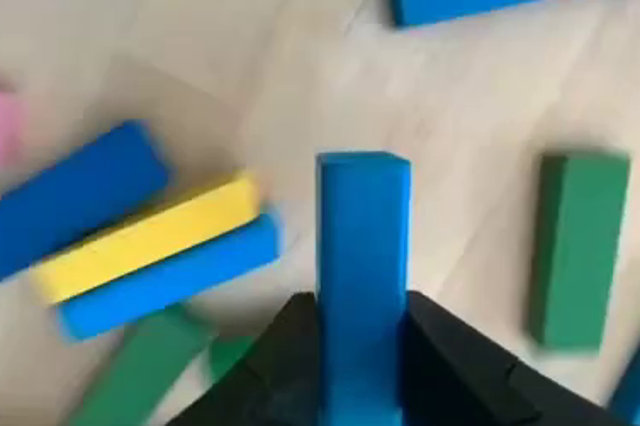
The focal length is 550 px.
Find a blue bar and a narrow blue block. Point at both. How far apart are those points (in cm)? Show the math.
Blue bar: at (241, 250), depth ≈ 17.4 cm
Narrow blue block: at (109, 175), depth ≈ 17.6 cm
Difference across the image ≈ 4.9 cm
Depth difference = 17.6 − 17.4 = 0.2 cm
Distance = √(difference across the image² + depth difference²) = √(4.9² + 0.2²) = 4.9 cm
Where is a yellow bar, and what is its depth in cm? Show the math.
Location: (148, 240)
Edge pixels: (38, 285), (257, 193)
Size in the image = √((257 − 38)² + (285 − 193)²) = 238 px
Actual size ≈ 7.5 cm
Depth = focal length × actual size / size in the image = 550 × 7.5 / 238 = 17.3 cm
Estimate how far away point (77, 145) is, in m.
0.185
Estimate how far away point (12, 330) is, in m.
0.202
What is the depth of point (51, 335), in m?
0.203
